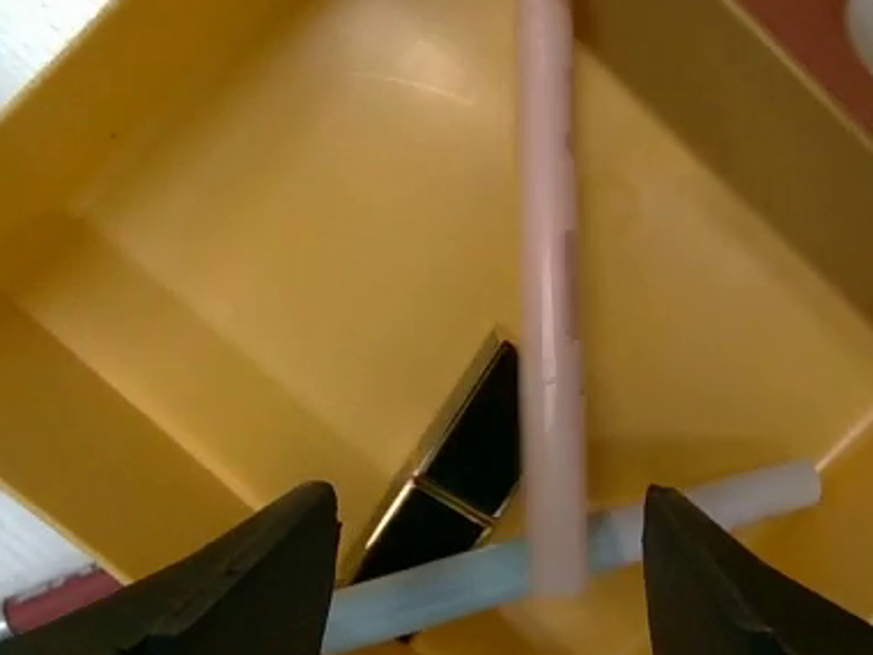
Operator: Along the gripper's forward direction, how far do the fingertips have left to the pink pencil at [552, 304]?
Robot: approx. 0.058 meters
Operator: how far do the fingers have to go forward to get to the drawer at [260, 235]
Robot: approx. 0.080 meters
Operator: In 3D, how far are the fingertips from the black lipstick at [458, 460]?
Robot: approx. 0.053 meters
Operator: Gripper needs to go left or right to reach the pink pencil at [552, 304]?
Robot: right
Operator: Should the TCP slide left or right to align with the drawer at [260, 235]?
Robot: left
